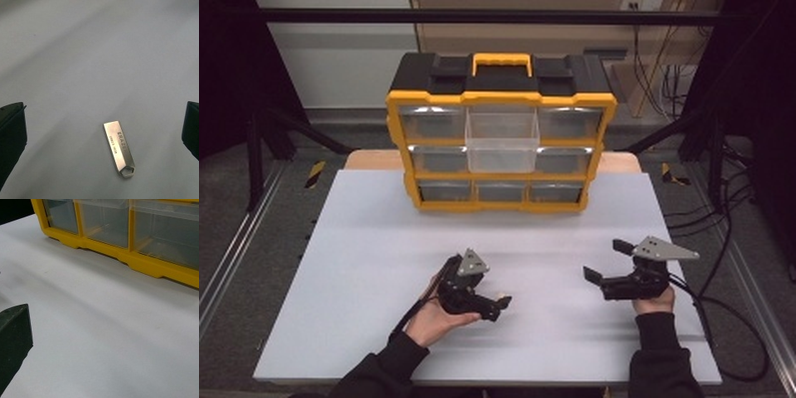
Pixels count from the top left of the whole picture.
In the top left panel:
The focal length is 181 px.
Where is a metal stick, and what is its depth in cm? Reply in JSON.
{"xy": [120, 148], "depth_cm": 12.4}
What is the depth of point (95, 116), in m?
0.138
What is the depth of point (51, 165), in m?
0.117
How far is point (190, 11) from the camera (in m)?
0.221
